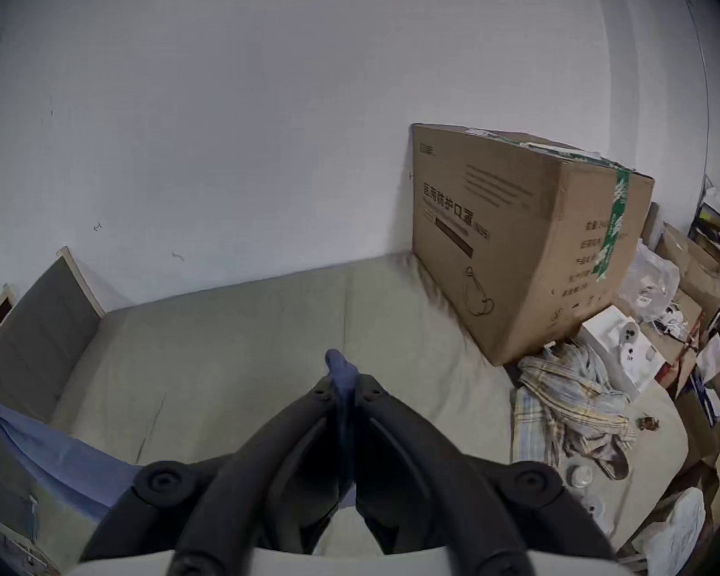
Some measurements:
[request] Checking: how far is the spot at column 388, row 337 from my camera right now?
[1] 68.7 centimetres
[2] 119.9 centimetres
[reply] 1
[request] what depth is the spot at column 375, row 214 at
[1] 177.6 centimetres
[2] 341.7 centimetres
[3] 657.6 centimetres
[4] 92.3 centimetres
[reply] 4
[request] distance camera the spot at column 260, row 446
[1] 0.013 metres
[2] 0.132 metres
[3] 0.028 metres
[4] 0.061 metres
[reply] 4
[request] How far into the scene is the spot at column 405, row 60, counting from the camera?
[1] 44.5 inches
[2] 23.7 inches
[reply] 2
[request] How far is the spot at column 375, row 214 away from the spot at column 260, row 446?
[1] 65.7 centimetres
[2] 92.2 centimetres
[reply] 2
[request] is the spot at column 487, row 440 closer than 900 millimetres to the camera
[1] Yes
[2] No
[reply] 1
